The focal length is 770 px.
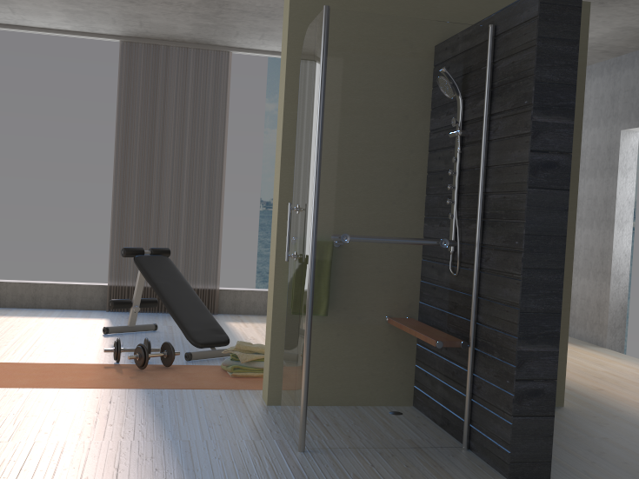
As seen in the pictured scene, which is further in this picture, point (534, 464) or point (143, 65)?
point (143, 65)

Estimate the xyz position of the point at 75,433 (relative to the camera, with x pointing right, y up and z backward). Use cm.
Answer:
(-117, -93, -370)

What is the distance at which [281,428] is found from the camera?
13.1 feet

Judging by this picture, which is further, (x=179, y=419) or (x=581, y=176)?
(x=581, y=176)

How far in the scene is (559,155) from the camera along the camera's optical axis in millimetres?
3365

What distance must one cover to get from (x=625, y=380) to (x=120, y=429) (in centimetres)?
383

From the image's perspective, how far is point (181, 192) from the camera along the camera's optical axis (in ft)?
25.9

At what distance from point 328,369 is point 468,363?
0.70 metres

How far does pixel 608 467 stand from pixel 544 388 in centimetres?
62

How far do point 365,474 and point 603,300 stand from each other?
4.75 m

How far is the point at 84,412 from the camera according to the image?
4071mm

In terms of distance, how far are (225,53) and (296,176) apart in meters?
4.28

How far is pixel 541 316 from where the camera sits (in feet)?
11.1

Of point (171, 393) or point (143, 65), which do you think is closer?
point (171, 393)

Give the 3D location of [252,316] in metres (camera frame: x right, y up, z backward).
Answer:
(-0.70, -0.80, -8.11)

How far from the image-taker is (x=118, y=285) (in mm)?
7804

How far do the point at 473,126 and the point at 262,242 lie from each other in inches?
1410

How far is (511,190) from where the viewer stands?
3.48 meters

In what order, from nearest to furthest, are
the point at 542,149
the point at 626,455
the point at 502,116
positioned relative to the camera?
the point at 542,149 < the point at 502,116 < the point at 626,455

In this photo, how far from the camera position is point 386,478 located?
10.9 ft

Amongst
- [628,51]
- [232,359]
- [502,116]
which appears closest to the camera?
[502,116]

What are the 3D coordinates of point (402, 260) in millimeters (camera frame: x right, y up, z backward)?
(397, -99, -3670)

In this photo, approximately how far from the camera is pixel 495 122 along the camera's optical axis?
3.68 meters
